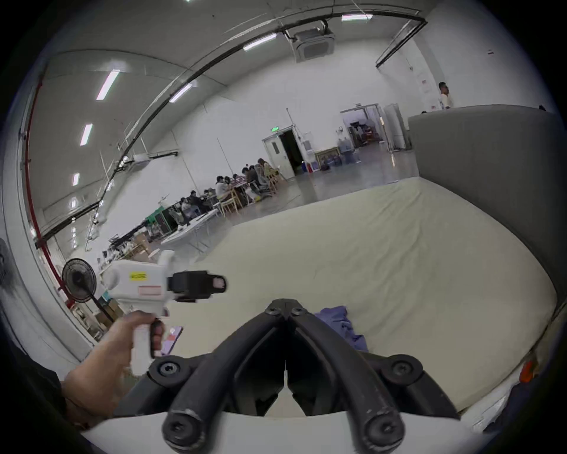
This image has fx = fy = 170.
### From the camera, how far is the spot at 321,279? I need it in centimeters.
60.6 cm

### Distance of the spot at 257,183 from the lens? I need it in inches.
188.6 in

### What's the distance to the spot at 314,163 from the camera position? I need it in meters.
6.346 m

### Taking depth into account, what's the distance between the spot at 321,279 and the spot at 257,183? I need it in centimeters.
453.3 cm

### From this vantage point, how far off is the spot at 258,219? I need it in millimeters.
1625 mm

